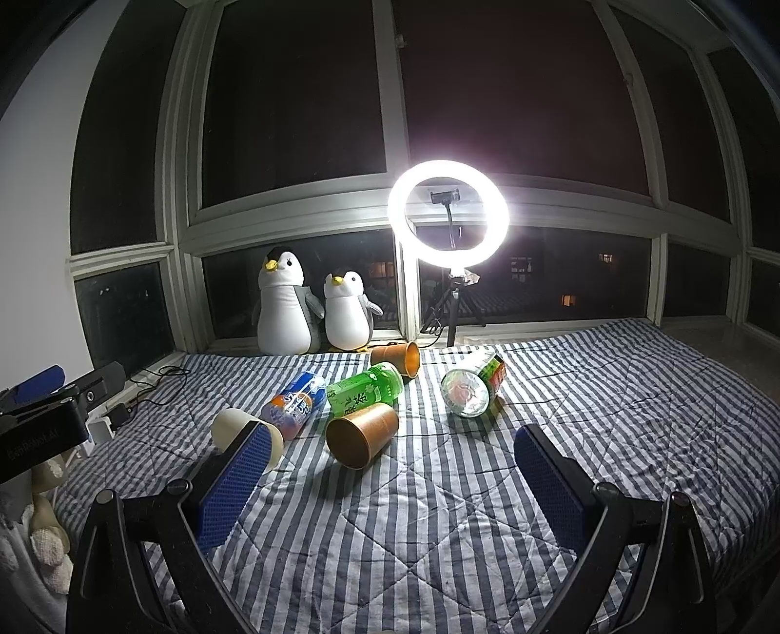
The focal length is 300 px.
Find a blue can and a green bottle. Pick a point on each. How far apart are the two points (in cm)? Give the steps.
Blue can: pixel (295, 403), depth ≈ 42.9 cm
Green bottle: pixel (366, 393), depth ≈ 47.0 cm
Difference across the image ≈ 10.4 cm
Depth difference = 47.0 − 42.9 = 4.1 cm
Straight-line distance = √(difference across the image² + depth difference²) = √(10.4² + 4.1²) = 11.2 cm
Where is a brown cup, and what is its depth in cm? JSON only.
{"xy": [362, 434], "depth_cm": 33.7}
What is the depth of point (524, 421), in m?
0.42
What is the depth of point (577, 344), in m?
0.64
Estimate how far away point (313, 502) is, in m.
0.30
